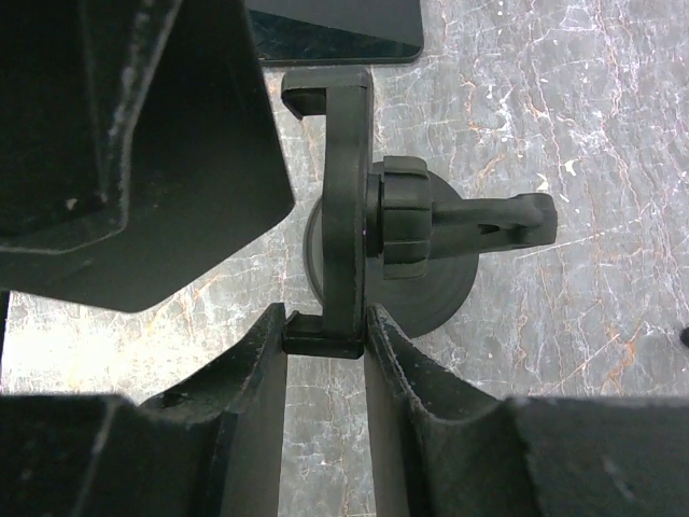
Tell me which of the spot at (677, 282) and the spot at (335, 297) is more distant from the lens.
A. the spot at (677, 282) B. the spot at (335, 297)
A. the spot at (677, 282)
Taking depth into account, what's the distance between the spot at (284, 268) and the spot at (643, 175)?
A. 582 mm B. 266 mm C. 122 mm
B. 266 mm
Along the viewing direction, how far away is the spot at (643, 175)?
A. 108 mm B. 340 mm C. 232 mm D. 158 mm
B. 340 mm
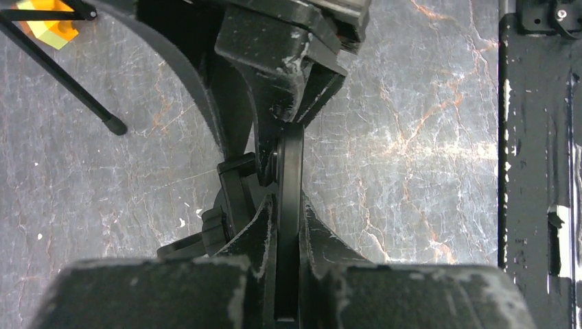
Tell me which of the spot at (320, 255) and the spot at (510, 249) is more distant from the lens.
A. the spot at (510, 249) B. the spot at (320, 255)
A. the spot at (510, 249)
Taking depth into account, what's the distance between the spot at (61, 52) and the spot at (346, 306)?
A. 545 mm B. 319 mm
A. 545 mm
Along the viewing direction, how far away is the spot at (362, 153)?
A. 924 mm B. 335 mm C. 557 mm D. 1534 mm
B. 335 mm
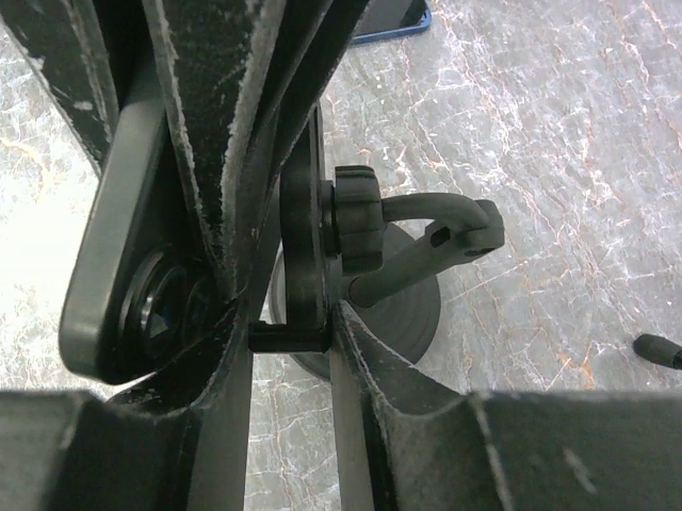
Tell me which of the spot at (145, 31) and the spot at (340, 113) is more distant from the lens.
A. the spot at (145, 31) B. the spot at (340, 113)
B. the spot at (340, 113)
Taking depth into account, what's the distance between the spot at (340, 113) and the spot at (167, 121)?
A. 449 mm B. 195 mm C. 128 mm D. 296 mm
D. 296 mm
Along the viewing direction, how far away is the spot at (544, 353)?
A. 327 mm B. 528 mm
A. 327 mm
